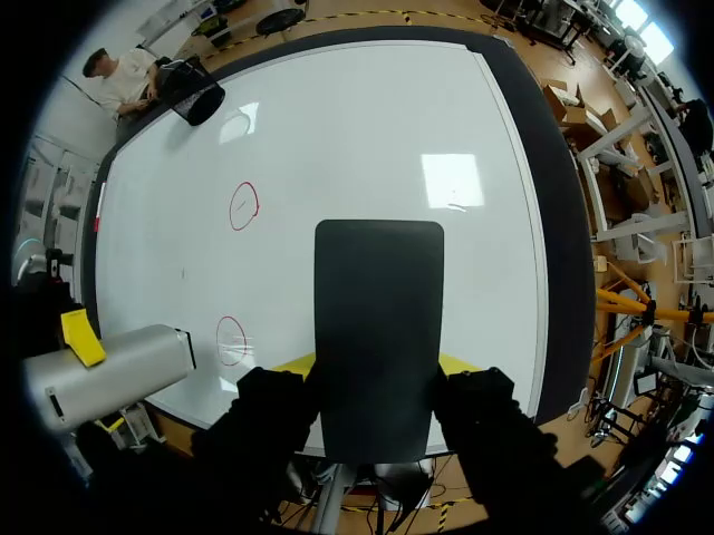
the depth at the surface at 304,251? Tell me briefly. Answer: The range from the camera to the surface at 304,251 is 23.3 cm.
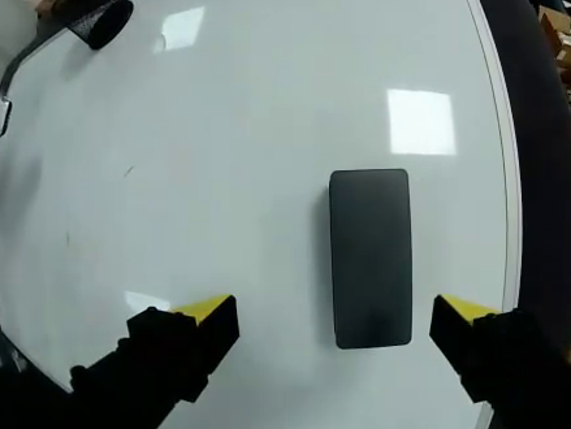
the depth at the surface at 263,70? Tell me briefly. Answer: The range from the camera to the surface at 263,70 is 20.7 cm.
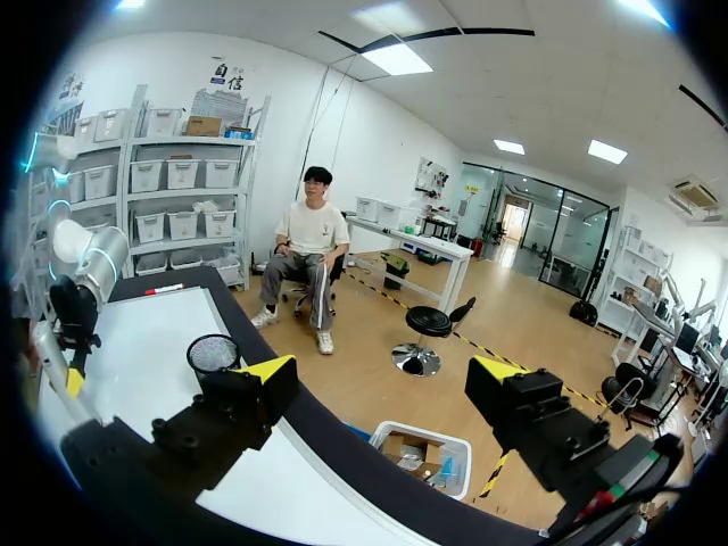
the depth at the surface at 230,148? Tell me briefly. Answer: The range from the camera to the surface at 230,148 is 165.0 cm.
